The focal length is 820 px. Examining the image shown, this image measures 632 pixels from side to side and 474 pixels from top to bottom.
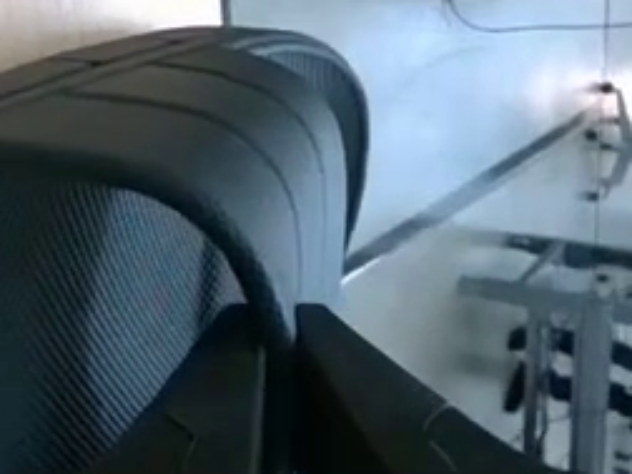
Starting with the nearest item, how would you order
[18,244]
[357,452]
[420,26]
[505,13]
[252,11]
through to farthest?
[357,452], [18,244], [252,11], [420,26], [505,13]

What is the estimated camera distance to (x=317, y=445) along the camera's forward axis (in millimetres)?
85

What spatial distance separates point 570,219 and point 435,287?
1.415 meters

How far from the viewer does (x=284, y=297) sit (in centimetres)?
10.4

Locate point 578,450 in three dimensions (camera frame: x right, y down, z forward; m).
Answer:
(0.972, 0.802, 3.263)

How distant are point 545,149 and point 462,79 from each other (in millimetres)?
997

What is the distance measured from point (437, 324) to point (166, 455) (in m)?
3.162

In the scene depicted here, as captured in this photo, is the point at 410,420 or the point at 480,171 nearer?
the point at 410,420

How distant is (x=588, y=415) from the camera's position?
10.593 feet

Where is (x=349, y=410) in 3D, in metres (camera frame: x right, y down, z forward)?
(0.003, 0.016, 0.076)

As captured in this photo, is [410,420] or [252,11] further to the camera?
[252,11]

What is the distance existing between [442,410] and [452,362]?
333.9 centimetres

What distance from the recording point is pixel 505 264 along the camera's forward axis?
367.1 cm

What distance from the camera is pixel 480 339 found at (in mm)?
3531

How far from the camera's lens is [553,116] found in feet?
13.335

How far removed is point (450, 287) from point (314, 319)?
10.468 feet

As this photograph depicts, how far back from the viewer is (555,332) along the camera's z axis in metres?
3.380

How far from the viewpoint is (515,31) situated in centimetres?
349.3

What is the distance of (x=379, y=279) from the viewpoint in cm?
274.1

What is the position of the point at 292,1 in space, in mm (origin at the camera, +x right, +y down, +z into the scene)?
(-65, -607, 2083)

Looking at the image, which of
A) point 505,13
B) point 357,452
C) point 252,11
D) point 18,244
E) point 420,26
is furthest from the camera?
point 505,13

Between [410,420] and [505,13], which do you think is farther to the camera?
[505,13]
